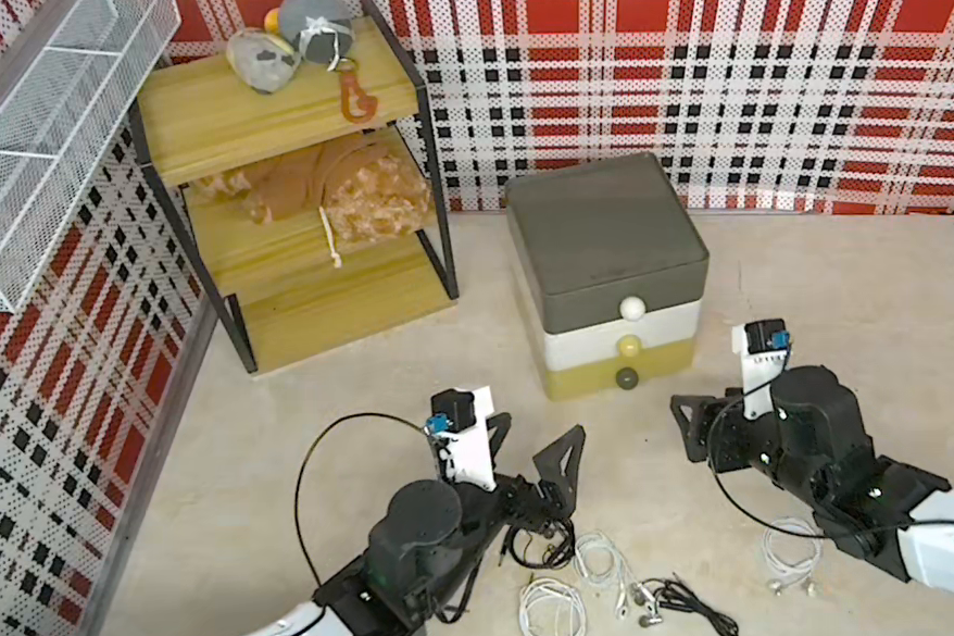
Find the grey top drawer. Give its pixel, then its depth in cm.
(604, 238), 92.4 cm
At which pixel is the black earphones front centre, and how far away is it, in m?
(670, 596), 0.866 m
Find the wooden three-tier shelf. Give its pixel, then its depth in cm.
(295, 200), 91.7 cm
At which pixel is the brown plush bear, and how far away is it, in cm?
(369, 190), 90.0 cm
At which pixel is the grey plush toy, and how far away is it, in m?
(318, 24), 0.876 m
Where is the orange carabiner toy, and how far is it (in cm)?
(359, 108), 86.8 cm
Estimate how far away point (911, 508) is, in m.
0.602
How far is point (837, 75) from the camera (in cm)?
110.5
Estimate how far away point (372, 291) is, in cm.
113.8
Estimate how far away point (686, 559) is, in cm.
90.1
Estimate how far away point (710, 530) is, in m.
0.925
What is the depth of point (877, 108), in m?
1.143
